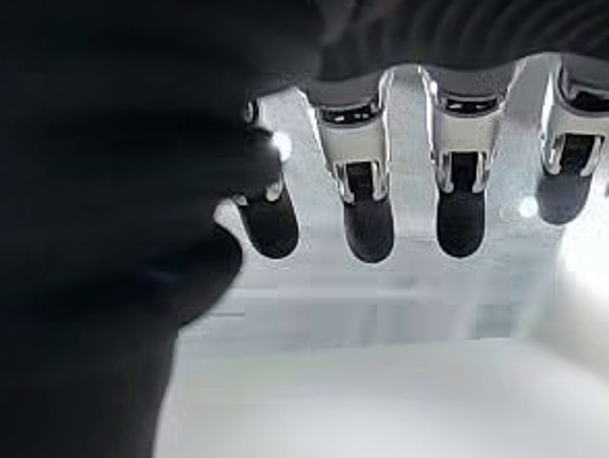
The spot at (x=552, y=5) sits 3 in from the camera.
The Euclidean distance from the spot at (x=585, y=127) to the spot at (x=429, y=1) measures 3 in.
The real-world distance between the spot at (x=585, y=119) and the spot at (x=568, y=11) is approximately 2 in.
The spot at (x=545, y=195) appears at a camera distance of 7 in.
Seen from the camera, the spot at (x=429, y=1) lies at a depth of 3 in.
